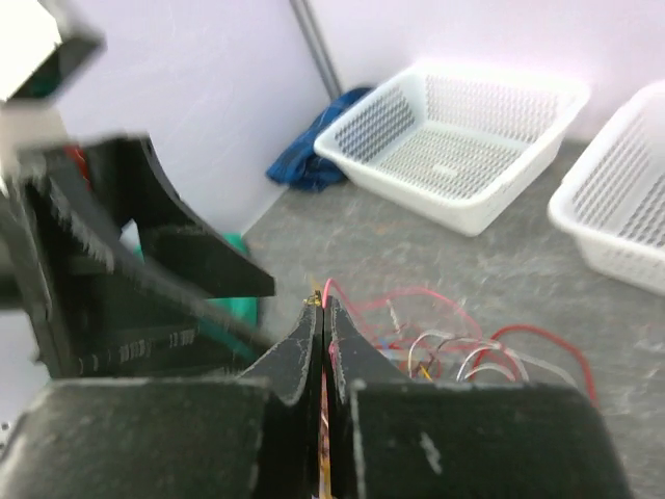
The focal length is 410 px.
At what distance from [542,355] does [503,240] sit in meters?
0.171

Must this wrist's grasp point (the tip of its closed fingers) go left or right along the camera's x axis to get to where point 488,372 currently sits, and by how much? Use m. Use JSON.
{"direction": "right", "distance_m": 0.173}

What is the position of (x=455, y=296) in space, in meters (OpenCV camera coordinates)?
(0.159, 0.059, 0.516)

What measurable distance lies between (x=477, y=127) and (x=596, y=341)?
41.8 centimetres

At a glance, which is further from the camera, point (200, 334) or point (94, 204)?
point (200, 334)

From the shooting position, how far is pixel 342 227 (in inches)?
27.18

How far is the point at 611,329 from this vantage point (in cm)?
41.9

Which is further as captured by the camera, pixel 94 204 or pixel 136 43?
pixel 136 43

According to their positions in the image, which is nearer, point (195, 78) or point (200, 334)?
point (200, 334)

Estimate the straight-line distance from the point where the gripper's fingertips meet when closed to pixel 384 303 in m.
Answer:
0.413

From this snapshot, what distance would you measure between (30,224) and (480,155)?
64.8 cm

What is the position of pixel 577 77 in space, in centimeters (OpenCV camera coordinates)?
(35.5, -24.9, 57.8)

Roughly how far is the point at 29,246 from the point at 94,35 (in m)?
0.092

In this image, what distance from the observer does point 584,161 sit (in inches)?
17.48

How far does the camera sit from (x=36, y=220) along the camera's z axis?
14.8cm

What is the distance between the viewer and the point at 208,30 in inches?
27.62

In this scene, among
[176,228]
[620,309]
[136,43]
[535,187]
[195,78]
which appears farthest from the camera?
[195,78]

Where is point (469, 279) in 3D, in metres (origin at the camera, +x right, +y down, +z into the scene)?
(0.180, 0.037, 0.526)

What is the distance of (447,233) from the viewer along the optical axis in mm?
592

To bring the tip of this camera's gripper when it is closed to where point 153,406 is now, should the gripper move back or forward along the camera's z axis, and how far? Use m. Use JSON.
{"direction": "back", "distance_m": 0.117}

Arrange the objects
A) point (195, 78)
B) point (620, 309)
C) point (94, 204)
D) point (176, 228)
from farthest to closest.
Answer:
point (195, 78) > point (620, 309) > point (176, 228) > point (94, 204)

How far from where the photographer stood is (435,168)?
0.688m

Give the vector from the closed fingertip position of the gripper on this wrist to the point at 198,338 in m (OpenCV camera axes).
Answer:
(-0.057, 0.018, 0.032)

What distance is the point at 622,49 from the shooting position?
0.518 meters

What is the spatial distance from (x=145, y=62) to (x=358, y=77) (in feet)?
1.389

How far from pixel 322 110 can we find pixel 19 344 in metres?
0.728

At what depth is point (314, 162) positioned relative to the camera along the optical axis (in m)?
0.749
